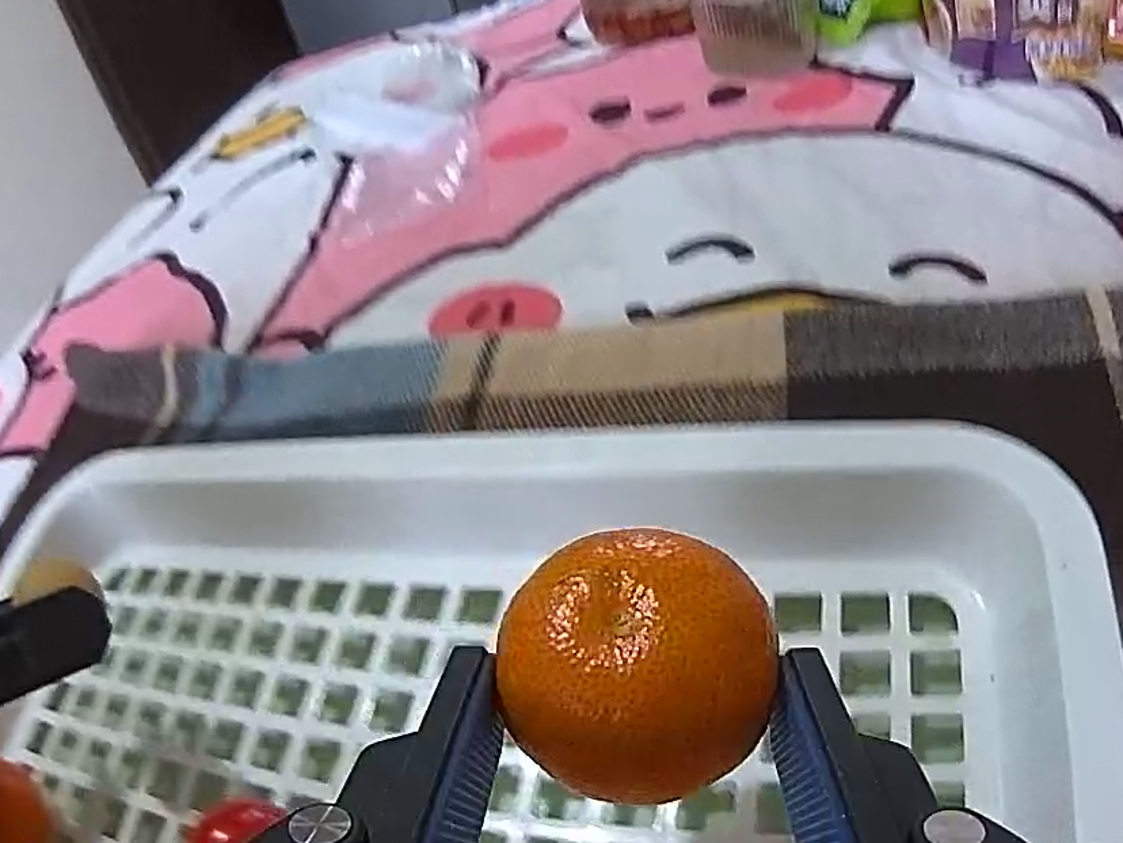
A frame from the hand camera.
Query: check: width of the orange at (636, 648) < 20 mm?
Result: no
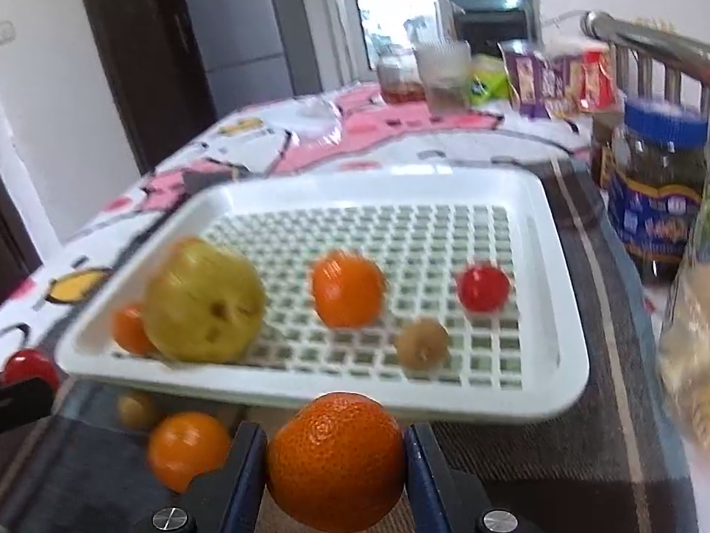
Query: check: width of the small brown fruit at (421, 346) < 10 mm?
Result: no
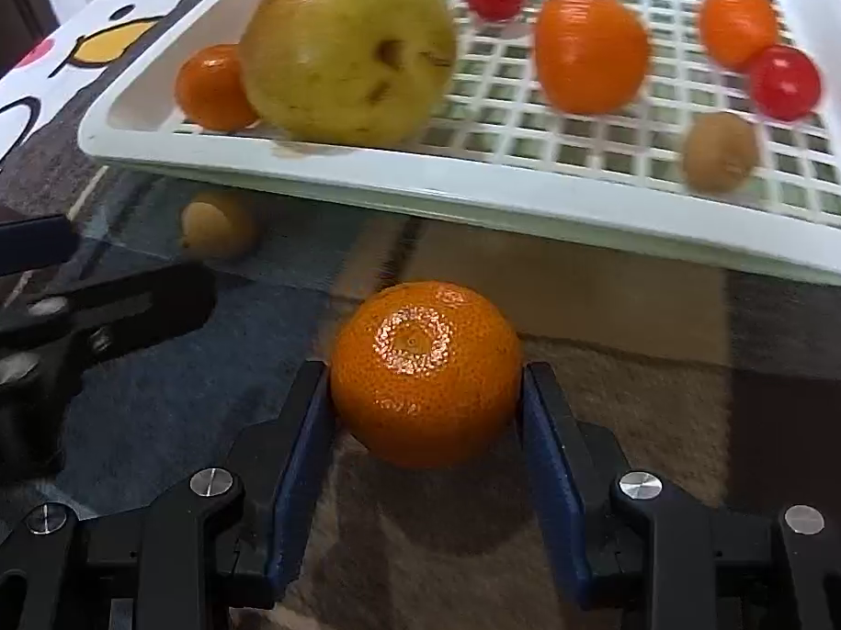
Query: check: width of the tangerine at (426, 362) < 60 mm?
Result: yes
